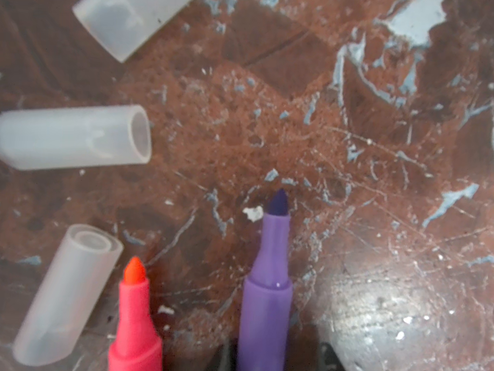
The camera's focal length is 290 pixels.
[request] Which side of the uncapped pink-red pen located at [133, 341], right or left from the camera's view, can a gripper come in from sideways with no risk of bumping the uncapped purple pen located at [264, 319]?
[reply] Left.
[request] If the uncapped pink-red pen located at [133, 341] were pushed to the left in the image, would it end up nearer the photo's centre?
[reply] No.
